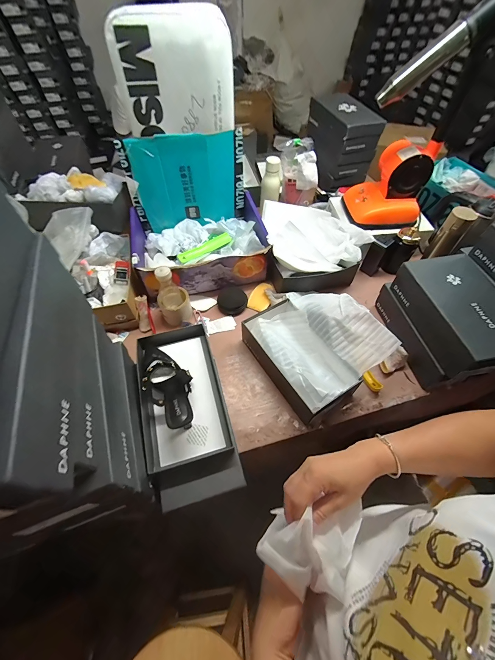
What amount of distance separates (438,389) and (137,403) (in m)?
0.746

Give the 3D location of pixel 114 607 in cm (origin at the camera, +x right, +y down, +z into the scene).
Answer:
(-45.6, 95.2, 96.4)

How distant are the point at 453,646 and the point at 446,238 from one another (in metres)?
0.896

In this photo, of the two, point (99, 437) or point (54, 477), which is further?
point (99, 437)

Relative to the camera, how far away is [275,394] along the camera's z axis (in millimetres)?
725

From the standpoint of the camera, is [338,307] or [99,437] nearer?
[99,437]

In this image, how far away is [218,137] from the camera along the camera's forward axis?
2.567ft

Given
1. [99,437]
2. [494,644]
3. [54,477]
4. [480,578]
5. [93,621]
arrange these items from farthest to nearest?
[93,621] > [99,437] > [54,477] > [480,578] > [494,644]

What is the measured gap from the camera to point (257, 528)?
0.913 m

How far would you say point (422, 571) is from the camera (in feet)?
0.778

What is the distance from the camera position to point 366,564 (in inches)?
12.83

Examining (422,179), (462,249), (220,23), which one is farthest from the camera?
(422,179)

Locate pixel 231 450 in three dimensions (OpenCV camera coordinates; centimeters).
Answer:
(-3.1, 23.2, 54.4)

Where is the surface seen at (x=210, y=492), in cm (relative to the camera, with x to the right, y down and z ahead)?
(-6.9, 30.0, 52.0)

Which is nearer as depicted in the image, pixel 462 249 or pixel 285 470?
pixel 462 249

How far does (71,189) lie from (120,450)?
78.3cm

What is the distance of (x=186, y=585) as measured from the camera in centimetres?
98.4

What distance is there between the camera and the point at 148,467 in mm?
516

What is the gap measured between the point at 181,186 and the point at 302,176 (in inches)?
15.95

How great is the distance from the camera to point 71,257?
77.3 cm

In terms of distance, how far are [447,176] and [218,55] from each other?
3.160ft

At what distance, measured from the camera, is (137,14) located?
585 millimetres

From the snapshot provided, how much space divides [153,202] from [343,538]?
3.205ft
